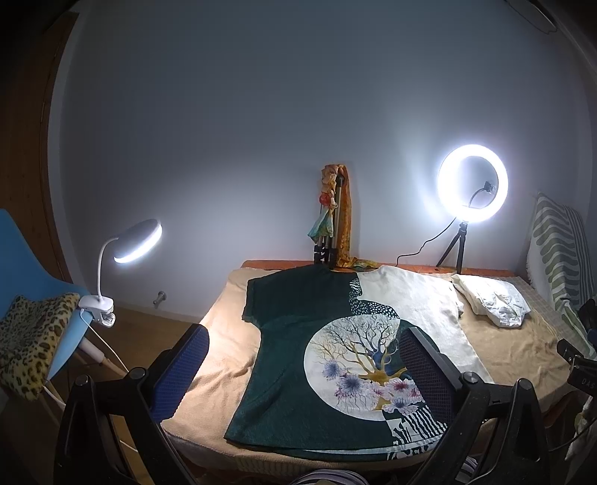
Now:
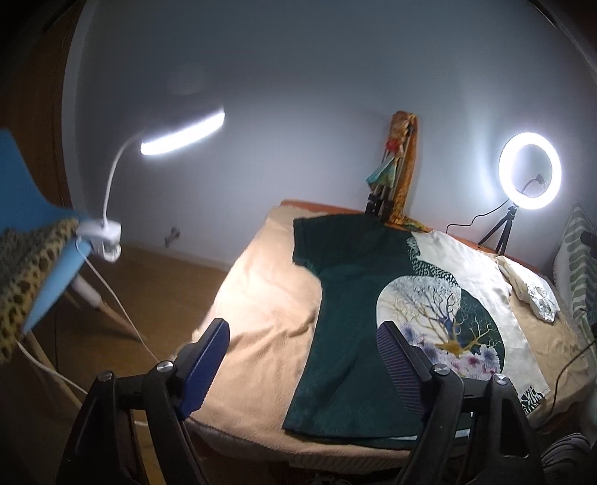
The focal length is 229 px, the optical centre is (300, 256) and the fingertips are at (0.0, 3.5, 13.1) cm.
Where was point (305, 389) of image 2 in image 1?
[241, 412]
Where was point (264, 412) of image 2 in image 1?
[213, 428]
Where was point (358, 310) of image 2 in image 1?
[289, 353]
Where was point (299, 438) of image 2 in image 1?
[235, 445]
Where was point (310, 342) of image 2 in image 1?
[248, 380]
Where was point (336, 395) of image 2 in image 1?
[263, 416]
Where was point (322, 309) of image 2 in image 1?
[259, 355]
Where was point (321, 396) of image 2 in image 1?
[252, 416]
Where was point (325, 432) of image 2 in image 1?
[252, 441]
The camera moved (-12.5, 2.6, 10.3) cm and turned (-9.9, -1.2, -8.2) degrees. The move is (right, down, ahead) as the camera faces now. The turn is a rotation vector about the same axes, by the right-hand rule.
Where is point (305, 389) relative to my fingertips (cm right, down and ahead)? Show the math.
In image 1: (241, 412)
Lens distortion: too large to triangulate
Estimated depth ~ 23.0 cm
Right of the camera ~ 0.6 cm
Down from the camera ~ 15.2 cm
From the fingertips = (right, down, depth) - fingertips = (0.6, 15.2, 23.0) - (0.0, 3.5, 13.1) = (0.6, 11.7, 9.9) cm
Is that point where the fingertips would close? no
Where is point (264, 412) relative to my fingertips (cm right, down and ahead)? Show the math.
In image 1: (213, 428)
Lens distortion: too large to triangulate
Estimated depth ~ 20.7 cm
Right of the camera ~ -3.9 cm
Down from the camera ~ 17.2 cm
From the fingertips = (right, down, depth) - fingertips = (-3.9, 17.2, 20.7) - (0.0, 3.5, 13.1) = (-3.9, 13.7, 7.6) cm
Is that point where the fingertips would close? no
